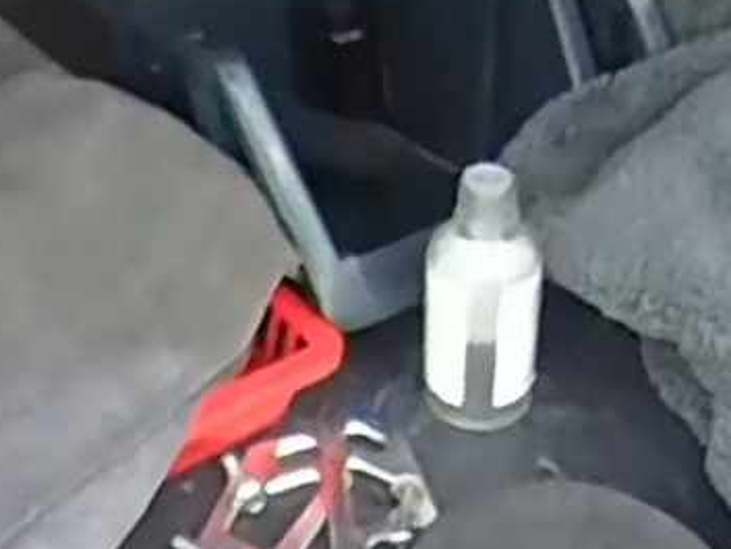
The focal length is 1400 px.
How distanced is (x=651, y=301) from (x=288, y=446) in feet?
0.433

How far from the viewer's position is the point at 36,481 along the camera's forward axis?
0.402 m

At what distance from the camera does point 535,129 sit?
1.573ft

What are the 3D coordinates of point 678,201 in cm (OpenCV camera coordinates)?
(9.5, -2.2, 42.9)

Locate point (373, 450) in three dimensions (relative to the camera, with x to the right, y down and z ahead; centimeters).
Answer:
(0.3, 5.9, 47.1)

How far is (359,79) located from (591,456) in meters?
0.206

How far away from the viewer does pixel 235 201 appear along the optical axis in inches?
18.43

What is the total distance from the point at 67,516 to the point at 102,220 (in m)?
0.112

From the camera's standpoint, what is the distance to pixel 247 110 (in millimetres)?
469

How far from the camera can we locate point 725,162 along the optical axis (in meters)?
0.427

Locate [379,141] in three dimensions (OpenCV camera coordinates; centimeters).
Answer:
(0.6, -5.4, 56.5)

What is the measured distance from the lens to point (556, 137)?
47.7cm

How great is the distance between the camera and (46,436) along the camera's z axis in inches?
16.22

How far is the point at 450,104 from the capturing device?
610 millimetres

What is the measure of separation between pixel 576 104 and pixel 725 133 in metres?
0.062

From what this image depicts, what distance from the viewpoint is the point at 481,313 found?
46.5 centimetres
